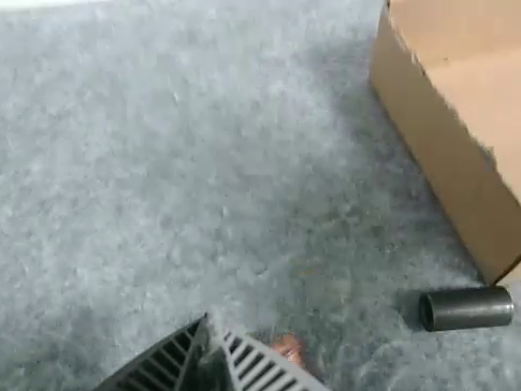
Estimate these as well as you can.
The width of the loose black metal sleeve near x=468, y=308 is 17 mm.
The camera is separated from the loose black metal sleeve near x=468, y=308 by 205 mm.
From the grey carpeted table near x=53, y=216 to the loose black metal sleeve near x=468, y=308 it is 205 mm.
Seen from the camera, the grey carpeted table near x=53, y=216 lies at a depth of 255 mm.
